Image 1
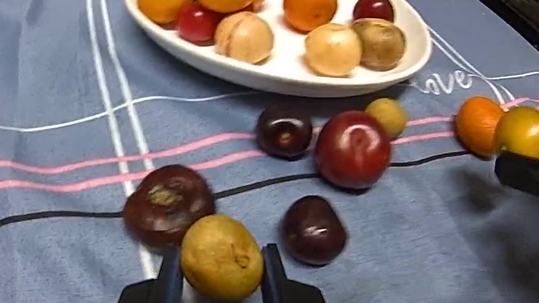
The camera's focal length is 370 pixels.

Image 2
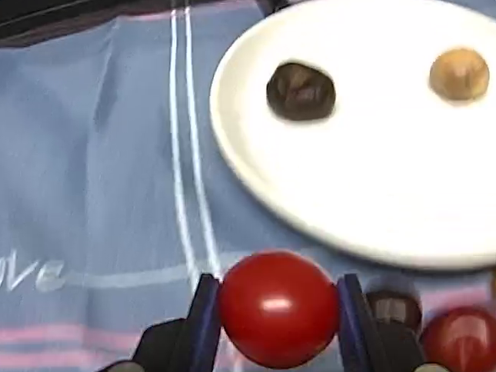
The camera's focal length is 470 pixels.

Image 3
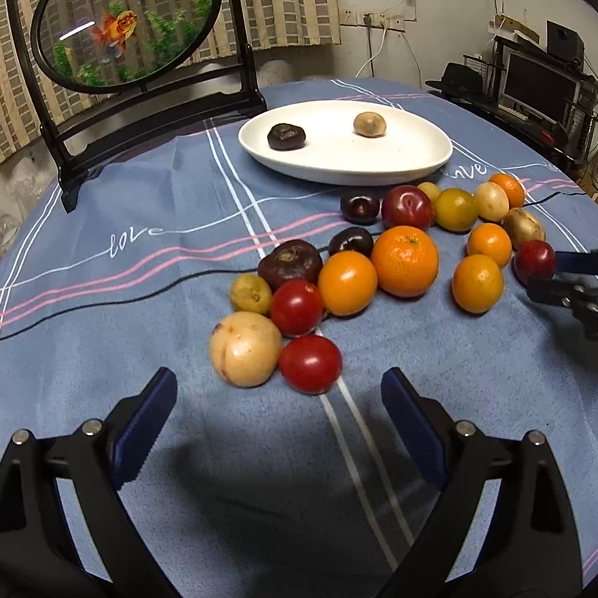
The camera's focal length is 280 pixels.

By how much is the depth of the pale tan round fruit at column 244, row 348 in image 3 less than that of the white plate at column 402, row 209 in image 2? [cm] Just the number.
12.5
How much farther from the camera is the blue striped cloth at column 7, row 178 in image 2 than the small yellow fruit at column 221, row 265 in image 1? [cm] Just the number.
18.3
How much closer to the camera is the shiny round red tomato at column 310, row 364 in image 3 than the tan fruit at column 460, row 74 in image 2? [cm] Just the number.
17.6
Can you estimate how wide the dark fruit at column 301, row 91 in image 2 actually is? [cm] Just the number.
4.4
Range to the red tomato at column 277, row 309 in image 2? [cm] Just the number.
10.8
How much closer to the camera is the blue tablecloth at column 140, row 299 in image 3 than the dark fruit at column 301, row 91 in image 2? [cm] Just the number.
10.2
